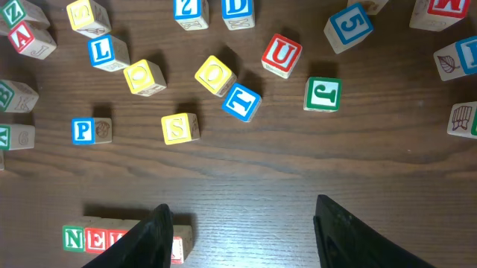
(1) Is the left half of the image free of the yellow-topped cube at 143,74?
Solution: no
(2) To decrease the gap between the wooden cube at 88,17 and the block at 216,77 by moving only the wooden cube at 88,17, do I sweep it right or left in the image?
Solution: right
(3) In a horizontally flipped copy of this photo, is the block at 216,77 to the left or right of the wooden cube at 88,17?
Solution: left
